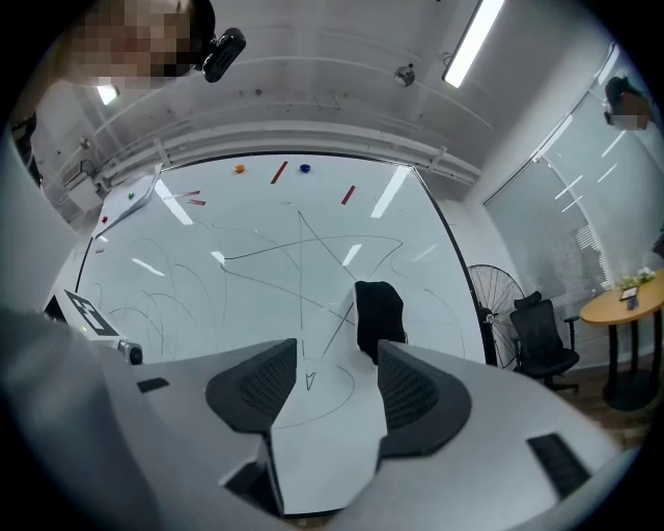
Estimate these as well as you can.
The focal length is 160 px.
Determine whether the spot at pixel [219, 235] is positioned farther from the camera than the spot at pixel [311, 145].

no

Is it the spot at pixel [371, 133] or the spot at pixel [472, 205] that's farther from the camera?

the spot at pixel [472, 205]

Need depth of the spot at pixel [252, 191] from the camera. In inches, please.

13 inches

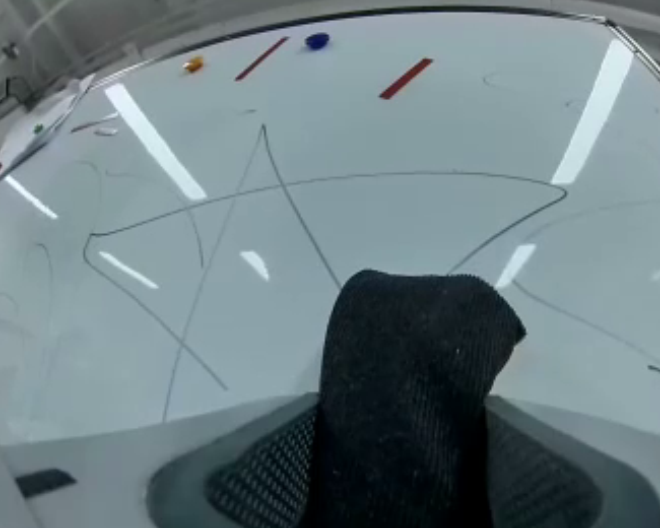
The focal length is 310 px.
Determine whether the spot at pixel [394, 120] is positioned farther from the camera than the spot at pixel [500, 17].

no

Is it the spot at pixel [636, 31] or the spot at pixel [537, 299] that's farther from the camera?

the spot at pixel [636, 31]

Need depth of the spot at pixel [321, 260] from the camera. In inches, please.

7 inches

